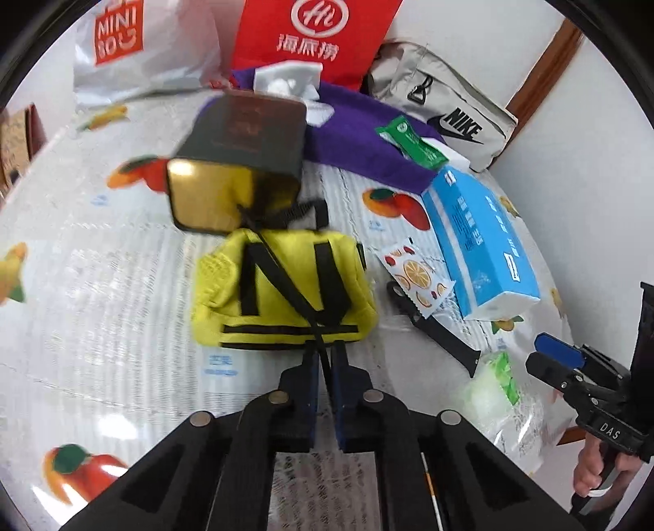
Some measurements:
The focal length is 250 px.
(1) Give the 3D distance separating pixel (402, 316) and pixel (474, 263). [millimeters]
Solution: Roughly 85 mm.
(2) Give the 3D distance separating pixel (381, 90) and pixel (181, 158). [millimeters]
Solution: Roughly 425 mm.
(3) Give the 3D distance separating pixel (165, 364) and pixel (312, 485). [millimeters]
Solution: Roughly 103 mm.
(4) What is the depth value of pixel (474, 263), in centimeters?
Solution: Estimated at 18.9 cm.
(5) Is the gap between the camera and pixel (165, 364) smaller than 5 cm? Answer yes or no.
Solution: No.
